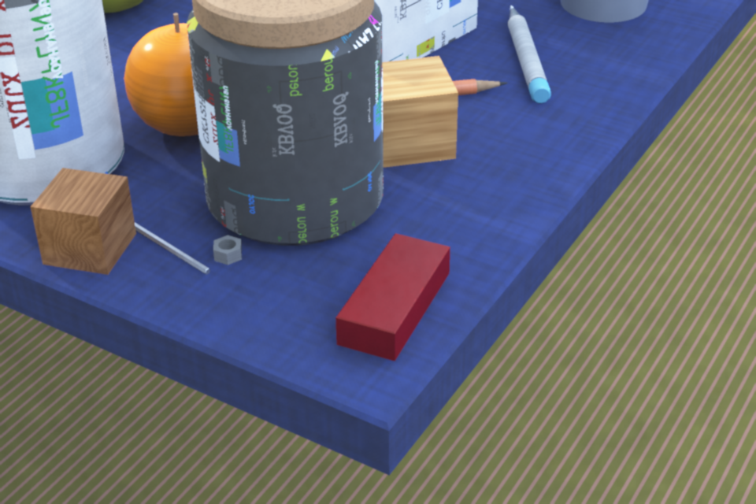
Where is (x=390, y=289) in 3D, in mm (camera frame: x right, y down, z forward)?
(5, 16, 549)

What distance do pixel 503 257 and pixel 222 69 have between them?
159 mm

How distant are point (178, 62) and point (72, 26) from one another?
7.2 cm

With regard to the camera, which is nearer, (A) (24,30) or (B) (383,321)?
(B) (383,321)

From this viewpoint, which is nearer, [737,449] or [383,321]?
[383,321]

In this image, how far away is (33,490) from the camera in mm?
1470

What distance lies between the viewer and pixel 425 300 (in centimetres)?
55.8

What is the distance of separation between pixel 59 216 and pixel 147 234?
0.161ft

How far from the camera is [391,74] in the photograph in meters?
0.65

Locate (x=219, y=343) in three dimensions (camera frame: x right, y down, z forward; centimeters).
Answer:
(-6.9, 4.0, 54.7)

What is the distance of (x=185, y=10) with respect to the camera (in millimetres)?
804

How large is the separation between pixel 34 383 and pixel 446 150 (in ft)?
3.58

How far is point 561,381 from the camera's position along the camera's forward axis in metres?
1.61

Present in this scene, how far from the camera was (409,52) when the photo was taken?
73.8 cm

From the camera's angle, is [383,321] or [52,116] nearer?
[383,321]

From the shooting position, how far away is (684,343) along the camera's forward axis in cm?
166.6

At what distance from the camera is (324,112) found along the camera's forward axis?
556 millimetres
